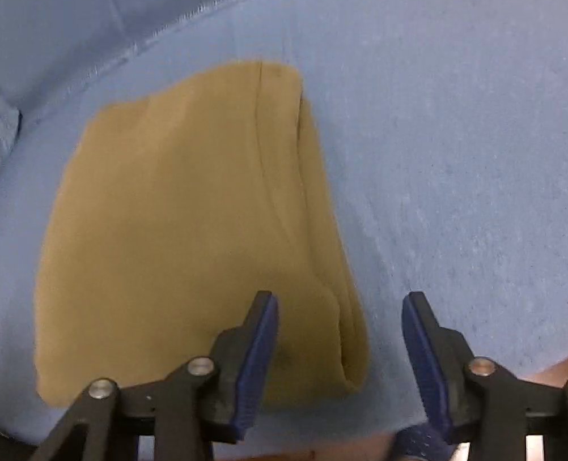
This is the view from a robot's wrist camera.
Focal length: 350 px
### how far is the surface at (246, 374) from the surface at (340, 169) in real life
22.8 cm

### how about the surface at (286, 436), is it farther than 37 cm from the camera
No

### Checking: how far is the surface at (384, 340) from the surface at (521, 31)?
35.2 cm

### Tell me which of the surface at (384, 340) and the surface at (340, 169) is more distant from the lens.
The surface at (340, 169)

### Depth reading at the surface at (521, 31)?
26.9 cm

